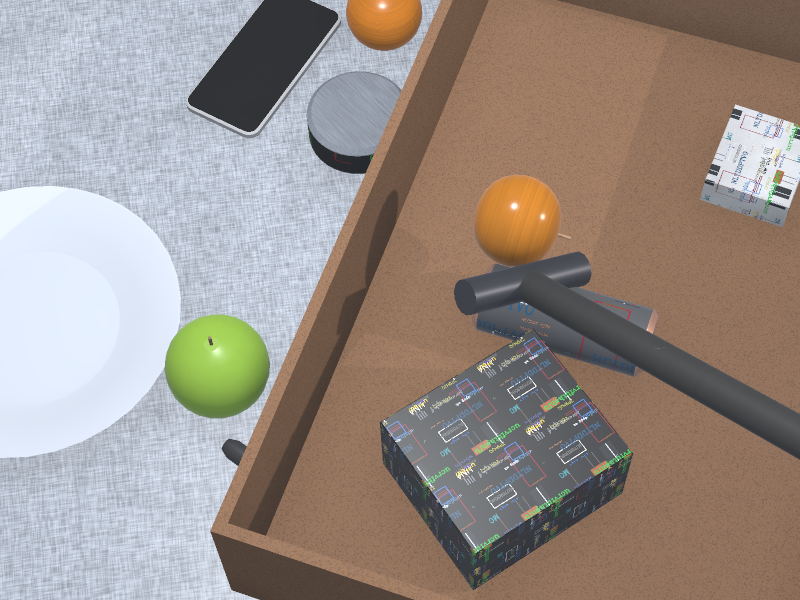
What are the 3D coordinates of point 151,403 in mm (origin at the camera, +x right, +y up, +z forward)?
(-190, -79, 1196)

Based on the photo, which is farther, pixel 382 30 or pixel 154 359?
pixel 382 30

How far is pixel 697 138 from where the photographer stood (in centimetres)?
130.0

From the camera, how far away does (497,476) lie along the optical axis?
107.7 centimetres

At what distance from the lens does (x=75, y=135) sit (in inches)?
51.94

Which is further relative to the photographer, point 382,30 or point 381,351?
point 382,30

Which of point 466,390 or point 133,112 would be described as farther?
point 133,112

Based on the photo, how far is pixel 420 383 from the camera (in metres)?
1.196

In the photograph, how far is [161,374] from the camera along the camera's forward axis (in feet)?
3.964

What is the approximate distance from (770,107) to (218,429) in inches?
21.07

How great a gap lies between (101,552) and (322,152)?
371mm

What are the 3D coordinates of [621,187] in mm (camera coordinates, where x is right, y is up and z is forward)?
(181, 92, 1279)

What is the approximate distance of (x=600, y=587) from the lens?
1.115 meters

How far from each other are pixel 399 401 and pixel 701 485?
0.234 m

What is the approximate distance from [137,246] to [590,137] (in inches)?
15.13

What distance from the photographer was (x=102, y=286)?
1243 mm

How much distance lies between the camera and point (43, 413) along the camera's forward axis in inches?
46.70
